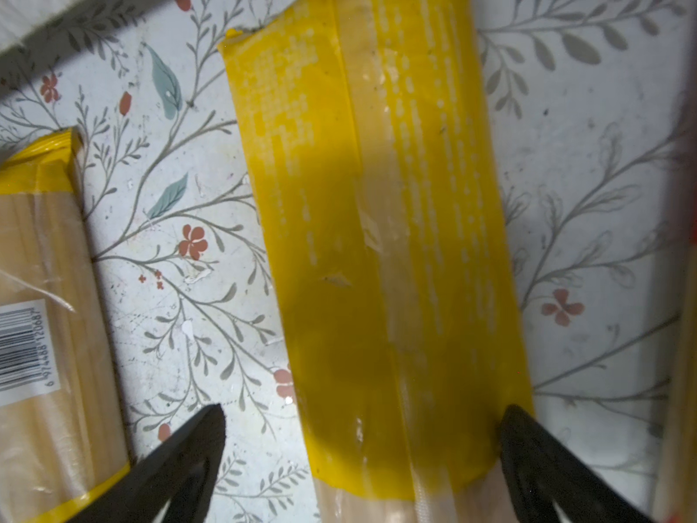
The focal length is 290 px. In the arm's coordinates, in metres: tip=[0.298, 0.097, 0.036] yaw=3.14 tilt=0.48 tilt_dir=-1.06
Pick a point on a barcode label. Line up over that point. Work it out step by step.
Barcode label: at (15, 351)
Going straight down, the gripper lands at: (358, 422)
Error right in the picture ~ -0.150 m
Error up in the picture ~ 0.011 m
Picture right, in the arm's axes = (cos(yaw), sin(yaw)) = (cos(3.14), sin(3.14)) = (-1.000, 0.002)
Picture up, in the arm's axes = (-sin(yaw), cos(yaw)) = (-0.002, -1.000)
Move = error right * picture right + error up * picture up = -0.150 * (-1.000, 0.002) + 0.011 * (-0.002, -1.000) = (0.150, -0.011) m
Goal = tip + move = (0.298, 0.097) + (0.150, -0.011) = (0.448, 0.086) m
Length of the move = sqrt(0.150**2 + (-0.011)**2) = 0.150 m
Already lined up (within 0.02 m)? 0.150 >= 0.02, so no
